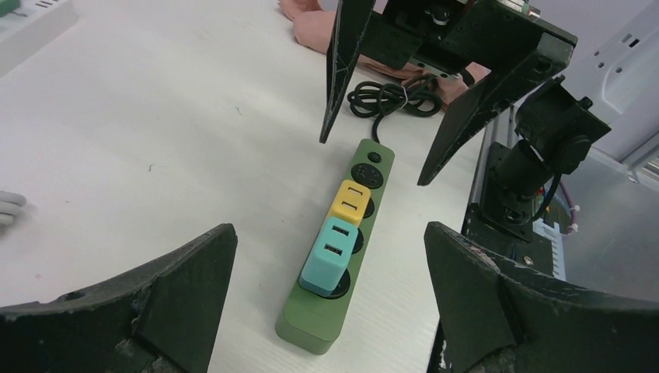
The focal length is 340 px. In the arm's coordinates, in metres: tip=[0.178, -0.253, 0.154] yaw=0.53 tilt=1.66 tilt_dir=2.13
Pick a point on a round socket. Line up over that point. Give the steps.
Round socket: pixel (364, 172)
Going straight down, the gripper lands at: (280, 347)
Offset right in the picture: about 0.068 m
Offset up in the picture: about 0.176 m
Picture right, in the arm's axes = (cos(yaw), sin(yaw)) = (cos(0.53), sin(0.53)) = (0.863, 0.506)
Picture up, in the arm's axes = (-sin(yaw), cos(yaw)) = (-0.506, 0.863)
Move = offset right * picture right + offset up * picture up = 0.068 * (0.863, 0.506) + 0.176 * (-0.506, 0.863) = (-0.030, 0.186) m
Target = tip + move = (0.178, -0.253) + (-0.030, 0.186) = (0.148, -0.067) m
Distance to move = sqrt((-0.030)^2 + 0.186^2) = 0.188 m
Lined up before moving (within 0.02 m)? 0.188 >= 0.02, so no
